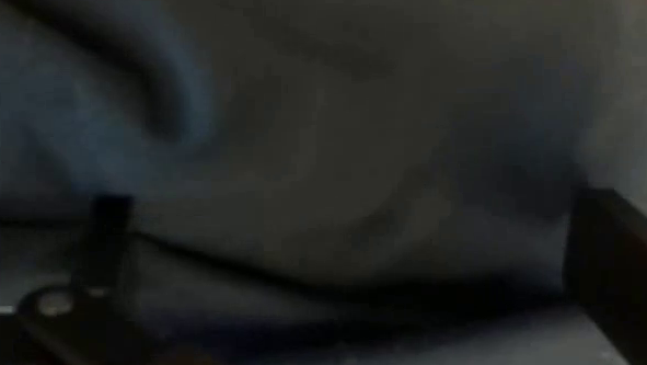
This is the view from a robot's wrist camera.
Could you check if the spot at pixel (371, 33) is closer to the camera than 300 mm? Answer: Yes.
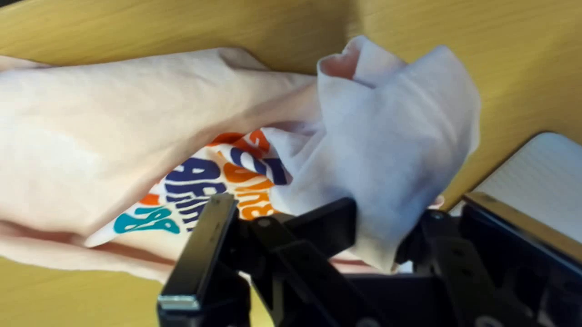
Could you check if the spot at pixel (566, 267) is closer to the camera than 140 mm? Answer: Yes.
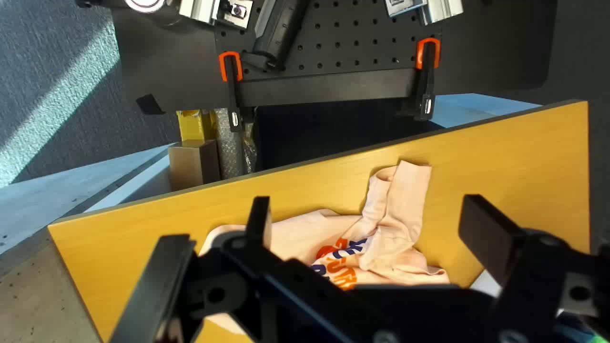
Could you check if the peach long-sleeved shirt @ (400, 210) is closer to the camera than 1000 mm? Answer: Yes.
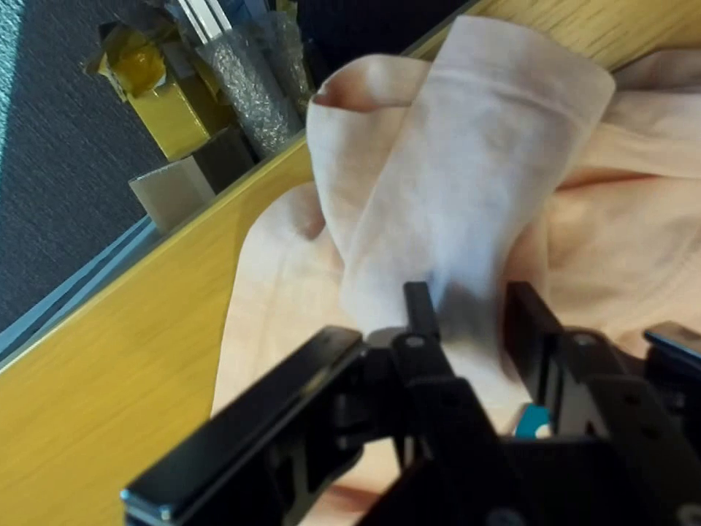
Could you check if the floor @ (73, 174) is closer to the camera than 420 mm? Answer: No.
